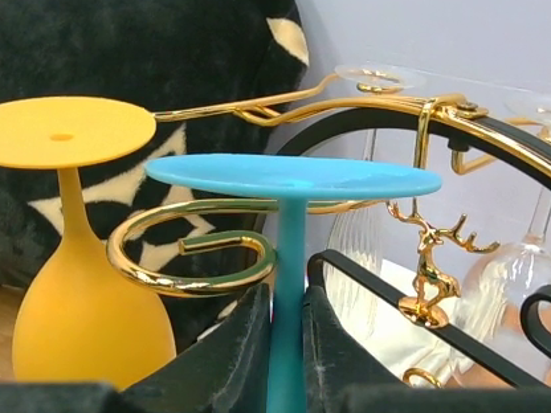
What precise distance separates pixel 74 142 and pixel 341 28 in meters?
0.390

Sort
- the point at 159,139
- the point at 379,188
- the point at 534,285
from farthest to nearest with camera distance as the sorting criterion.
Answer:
1. the point at 159,139
2. the point at 534,285
3. the point at 379,188

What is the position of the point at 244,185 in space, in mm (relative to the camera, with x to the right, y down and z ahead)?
(-7, -5, 119)

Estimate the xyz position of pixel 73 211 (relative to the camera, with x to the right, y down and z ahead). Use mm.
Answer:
(-88, 2, 232)

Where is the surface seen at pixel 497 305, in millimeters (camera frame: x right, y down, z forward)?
(139, 62, 312)

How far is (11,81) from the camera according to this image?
0.418 meters

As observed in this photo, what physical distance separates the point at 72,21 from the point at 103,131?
0.859 feet

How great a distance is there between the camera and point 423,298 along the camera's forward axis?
0.717 ft

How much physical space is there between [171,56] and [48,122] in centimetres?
23.1

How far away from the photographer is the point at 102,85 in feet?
1.373

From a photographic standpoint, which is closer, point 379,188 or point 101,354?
point 379,188

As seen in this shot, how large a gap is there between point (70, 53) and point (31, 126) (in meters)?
0.231

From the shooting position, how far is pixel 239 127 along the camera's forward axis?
1.572 feet

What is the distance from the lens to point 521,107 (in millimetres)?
484

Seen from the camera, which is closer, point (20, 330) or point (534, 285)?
point (20, 330)

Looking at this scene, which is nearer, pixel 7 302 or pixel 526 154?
pixel 526 154

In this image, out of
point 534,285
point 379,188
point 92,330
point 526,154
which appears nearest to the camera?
point 379,188

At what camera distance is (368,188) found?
0.390ft

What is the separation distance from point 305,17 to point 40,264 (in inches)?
13.78

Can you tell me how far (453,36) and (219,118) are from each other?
0.237 metres

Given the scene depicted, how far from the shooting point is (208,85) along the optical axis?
0.452m

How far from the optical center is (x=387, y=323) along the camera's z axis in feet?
1.590

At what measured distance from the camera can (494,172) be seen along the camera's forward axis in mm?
519
